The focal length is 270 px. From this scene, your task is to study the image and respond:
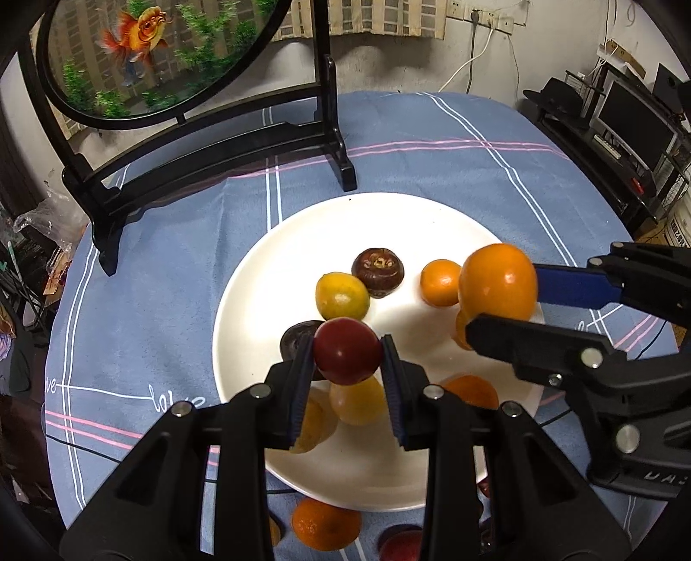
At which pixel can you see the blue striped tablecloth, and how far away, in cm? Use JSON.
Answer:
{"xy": [173, 259], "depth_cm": 24.7}

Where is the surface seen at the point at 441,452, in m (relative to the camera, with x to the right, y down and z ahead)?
(0.024, 0.045, 0.052)

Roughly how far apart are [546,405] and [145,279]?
16.44 inches

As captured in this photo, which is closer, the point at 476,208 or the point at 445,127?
the point at 476,208

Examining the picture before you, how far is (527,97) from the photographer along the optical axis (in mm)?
717

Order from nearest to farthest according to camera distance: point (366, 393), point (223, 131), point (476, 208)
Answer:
point (366, 393)
point (476, 208)
point (223, 131)

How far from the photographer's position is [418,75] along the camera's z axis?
766 mm

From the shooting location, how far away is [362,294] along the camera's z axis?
0.616 feet

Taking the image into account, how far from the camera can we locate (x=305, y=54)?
64.7cm

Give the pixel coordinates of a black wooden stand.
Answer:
(143,52)

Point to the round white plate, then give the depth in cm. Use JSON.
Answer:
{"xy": [242, 276], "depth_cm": 20.2}

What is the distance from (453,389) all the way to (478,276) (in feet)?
0.32

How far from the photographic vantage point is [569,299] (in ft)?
0.28

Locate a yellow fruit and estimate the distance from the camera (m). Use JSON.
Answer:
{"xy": [356, 399], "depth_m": 0.146}

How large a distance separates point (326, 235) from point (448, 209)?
115mm

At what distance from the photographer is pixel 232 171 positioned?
1.046 feet

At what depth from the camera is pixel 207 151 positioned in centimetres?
26.7

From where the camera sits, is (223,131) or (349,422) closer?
(349,422)

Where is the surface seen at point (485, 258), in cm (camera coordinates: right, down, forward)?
(5.1, -0.6, 8.7)

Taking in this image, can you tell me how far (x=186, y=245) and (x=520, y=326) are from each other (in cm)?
29.9

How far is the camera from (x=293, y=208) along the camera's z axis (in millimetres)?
285

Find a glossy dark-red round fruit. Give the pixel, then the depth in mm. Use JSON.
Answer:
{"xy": [348, 356], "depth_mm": 105}
